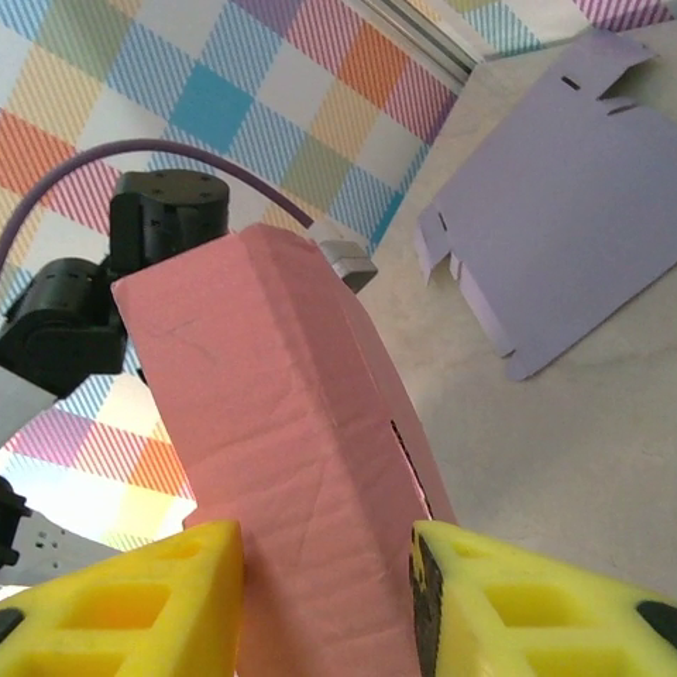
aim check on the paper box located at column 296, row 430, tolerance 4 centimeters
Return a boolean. true
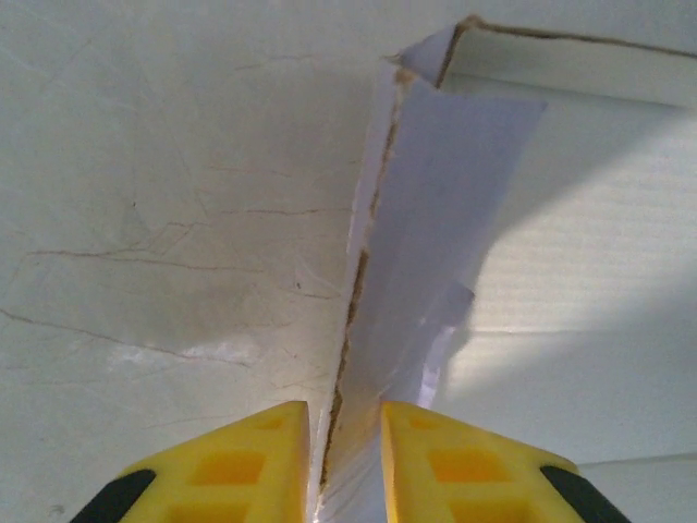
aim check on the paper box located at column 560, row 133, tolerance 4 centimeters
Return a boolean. false
